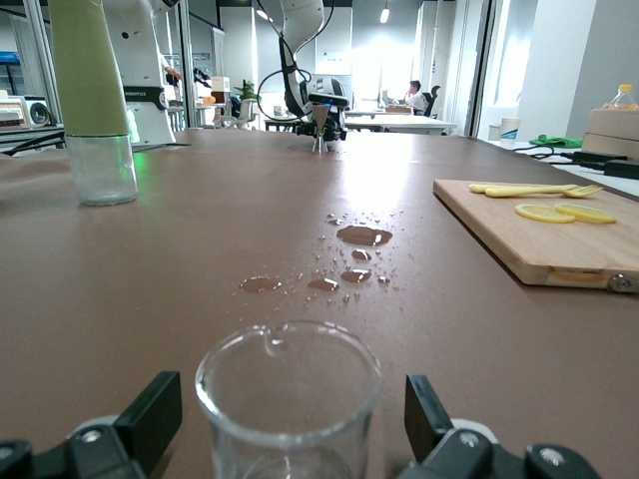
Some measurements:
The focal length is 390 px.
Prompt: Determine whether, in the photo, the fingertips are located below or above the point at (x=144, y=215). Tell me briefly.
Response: In the photo, the fingertips are below the point at (x=144, y=215).

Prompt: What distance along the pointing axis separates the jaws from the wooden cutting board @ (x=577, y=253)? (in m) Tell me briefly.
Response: 0.143 m from the fingertips.

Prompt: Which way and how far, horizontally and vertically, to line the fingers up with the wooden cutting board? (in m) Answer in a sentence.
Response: It needs 0.215 m right and 0.033 m up.

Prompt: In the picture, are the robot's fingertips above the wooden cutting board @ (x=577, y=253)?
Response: No.

